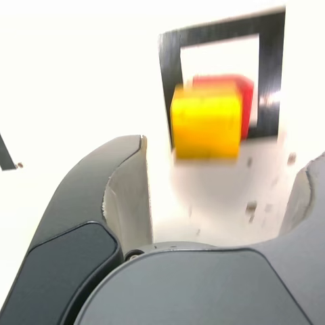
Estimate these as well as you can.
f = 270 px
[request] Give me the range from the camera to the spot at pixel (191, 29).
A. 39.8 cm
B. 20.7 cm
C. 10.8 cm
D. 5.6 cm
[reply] B. 20.7 cm
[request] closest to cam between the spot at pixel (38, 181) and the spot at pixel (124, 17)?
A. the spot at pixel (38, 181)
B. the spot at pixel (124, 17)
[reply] B. the spot at pixel (124, 17)
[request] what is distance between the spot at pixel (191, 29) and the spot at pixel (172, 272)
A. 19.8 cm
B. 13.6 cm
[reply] A. 19.8 cm
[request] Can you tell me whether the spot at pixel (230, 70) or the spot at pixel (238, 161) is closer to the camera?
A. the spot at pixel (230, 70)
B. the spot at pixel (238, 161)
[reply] A. the spot at pixel (230, 70)
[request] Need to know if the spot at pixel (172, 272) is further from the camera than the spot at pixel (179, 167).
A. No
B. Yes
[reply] A. No
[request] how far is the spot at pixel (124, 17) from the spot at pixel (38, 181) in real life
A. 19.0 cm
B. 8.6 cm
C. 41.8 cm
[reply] A. 19.0 cm
